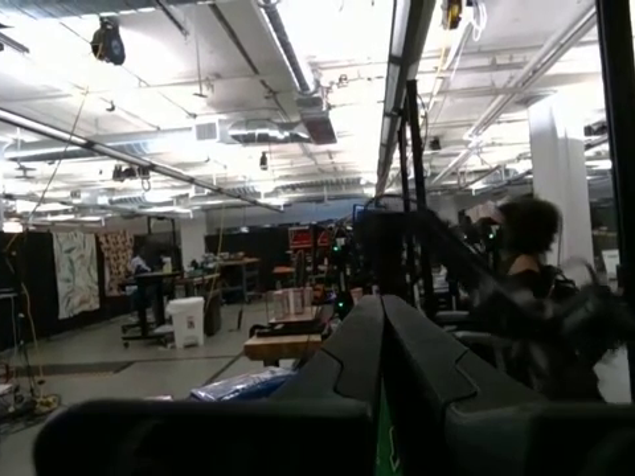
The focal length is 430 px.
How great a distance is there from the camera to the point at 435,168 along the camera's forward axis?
17.520 ft

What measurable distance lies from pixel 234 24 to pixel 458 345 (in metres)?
4.000

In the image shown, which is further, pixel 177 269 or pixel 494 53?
pixel 177 269

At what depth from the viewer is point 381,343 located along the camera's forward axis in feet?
0.256

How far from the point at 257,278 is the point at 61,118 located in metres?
2.917

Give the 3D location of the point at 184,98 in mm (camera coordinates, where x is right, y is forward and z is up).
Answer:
(-1441, 4772, 1522)

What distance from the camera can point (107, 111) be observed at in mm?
4866

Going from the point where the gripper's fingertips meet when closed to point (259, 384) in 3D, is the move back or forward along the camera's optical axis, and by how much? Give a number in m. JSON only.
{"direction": "forward", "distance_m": 0.185}

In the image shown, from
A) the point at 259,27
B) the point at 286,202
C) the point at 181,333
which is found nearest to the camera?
the point at 259,27

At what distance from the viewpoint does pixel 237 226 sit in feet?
19.098

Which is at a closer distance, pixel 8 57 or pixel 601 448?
pixel 601 448

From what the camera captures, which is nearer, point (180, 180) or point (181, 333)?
point (181, 333)

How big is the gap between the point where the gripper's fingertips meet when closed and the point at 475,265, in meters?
0.534

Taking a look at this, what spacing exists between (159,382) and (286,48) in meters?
3.115

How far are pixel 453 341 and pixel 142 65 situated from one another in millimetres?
4603

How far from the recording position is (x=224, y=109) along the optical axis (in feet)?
16.748

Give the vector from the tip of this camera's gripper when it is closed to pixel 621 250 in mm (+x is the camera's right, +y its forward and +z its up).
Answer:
(442, 506, 1)

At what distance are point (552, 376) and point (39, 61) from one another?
14.990ft

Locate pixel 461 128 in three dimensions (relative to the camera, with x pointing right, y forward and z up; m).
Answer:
(1.802, 5.261, 1.367)

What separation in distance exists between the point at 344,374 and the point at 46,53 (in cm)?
455.6

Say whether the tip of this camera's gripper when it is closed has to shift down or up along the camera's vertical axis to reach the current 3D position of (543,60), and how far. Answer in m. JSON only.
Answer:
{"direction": "up", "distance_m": 1.660}

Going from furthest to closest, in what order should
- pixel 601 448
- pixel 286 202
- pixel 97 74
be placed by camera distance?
pixel 286 202
pixel 97 74
pixel 601 448

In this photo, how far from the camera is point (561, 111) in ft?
13.783

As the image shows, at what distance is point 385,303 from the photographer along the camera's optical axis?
0.098m

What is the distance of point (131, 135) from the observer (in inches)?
211.28

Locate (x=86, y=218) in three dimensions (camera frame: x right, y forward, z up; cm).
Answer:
(-299.4, 575.5, 24.9)

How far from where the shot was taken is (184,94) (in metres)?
4.666
